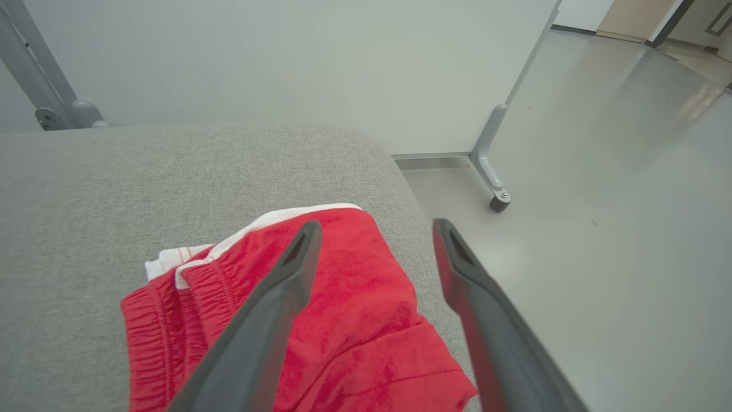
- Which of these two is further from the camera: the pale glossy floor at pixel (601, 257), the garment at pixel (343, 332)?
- That's the pale glossy floor.
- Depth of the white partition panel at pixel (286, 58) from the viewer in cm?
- The depth is 55.1 centimetres.
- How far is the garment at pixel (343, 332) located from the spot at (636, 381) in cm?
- Just about 74.9 centimetres.
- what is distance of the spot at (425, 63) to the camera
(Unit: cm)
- Roughly 62.9 centimetres.
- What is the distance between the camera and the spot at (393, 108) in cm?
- It's roughly 69.5 centimetres from the lens.
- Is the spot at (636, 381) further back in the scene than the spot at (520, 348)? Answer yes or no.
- Yes
